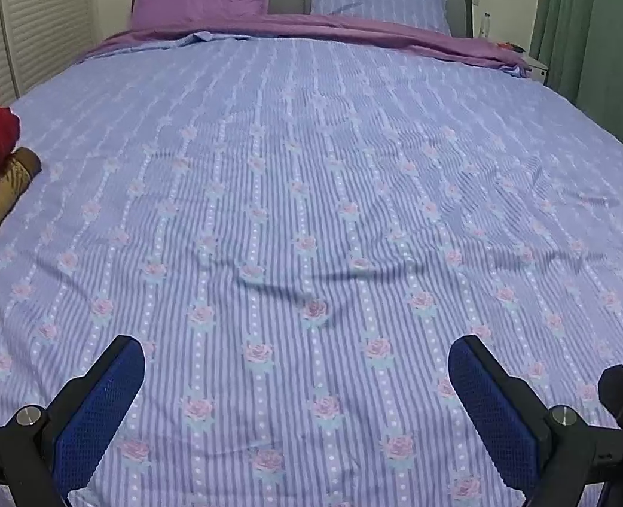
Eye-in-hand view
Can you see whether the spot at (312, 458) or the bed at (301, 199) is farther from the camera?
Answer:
bed at (301, 199)
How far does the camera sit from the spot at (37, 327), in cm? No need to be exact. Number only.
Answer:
27
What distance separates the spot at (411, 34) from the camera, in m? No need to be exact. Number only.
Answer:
1.06
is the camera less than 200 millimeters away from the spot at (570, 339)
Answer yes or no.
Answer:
No
